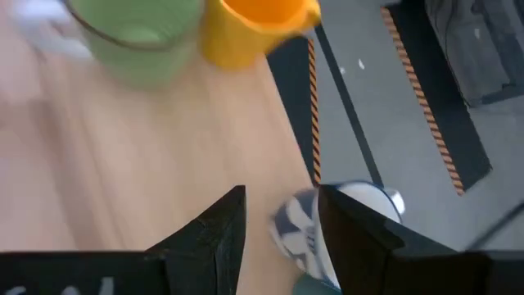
Operator: After mirroring the image horizontally, which of the two has the larger x coordinate, the green mug @ [139, 32] or the blue mug @ [295, 229]?
Robot: The green mug
Operator: If a person has spotted the green mug @ [139, 32], is looking leftward in the picture the right advice for finding the blue mug @ [295, 229]?
Robot: No
